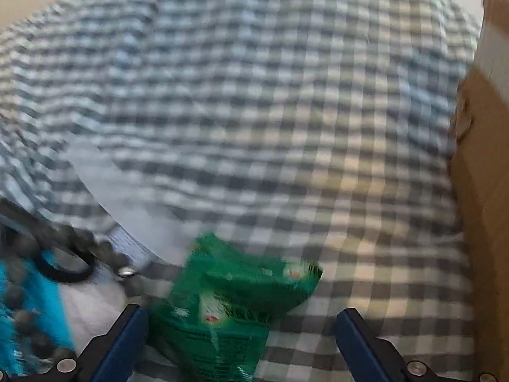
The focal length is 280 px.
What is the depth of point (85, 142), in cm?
19.8
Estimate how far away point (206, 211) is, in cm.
16.0
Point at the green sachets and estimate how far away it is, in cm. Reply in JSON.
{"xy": [230, 307], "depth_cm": 11.0}
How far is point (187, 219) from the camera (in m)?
0.157
